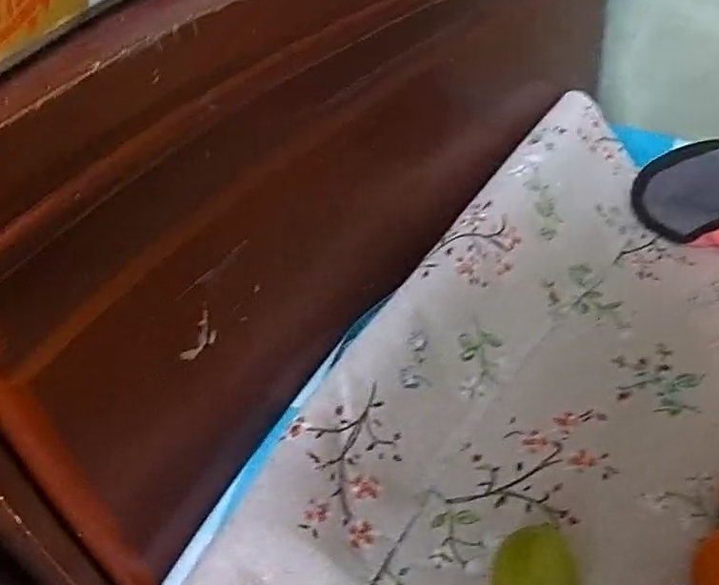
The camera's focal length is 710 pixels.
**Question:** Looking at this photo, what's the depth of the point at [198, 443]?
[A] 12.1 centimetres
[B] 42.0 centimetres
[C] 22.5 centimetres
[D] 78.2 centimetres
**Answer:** C

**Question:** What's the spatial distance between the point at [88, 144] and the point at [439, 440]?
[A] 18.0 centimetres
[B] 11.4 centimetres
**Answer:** A

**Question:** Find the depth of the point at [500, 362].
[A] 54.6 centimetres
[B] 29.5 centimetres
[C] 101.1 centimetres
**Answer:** B

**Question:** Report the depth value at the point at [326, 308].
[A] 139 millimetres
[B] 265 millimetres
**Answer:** B

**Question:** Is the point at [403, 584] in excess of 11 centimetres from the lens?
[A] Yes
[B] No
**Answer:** A

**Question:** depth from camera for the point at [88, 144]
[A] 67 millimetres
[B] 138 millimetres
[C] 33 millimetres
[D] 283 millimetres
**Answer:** B

